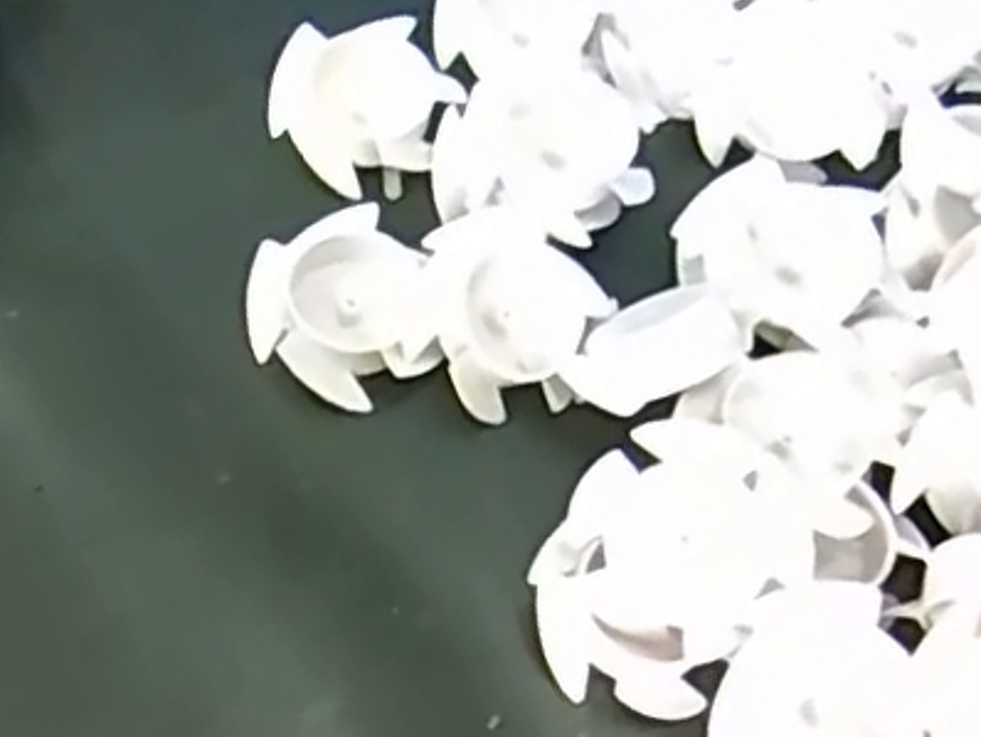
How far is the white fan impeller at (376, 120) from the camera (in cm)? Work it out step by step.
Opposite edges: (267, 99), (464, 99)
Actual size ≈ 4.4 cm
Apparent size = 464 − 267 = 197 px
Focal length ≈ 1420 px
Depth = focal length × actual size / apparent size = 1420 × 4.4 / 197 = 31.7 cm
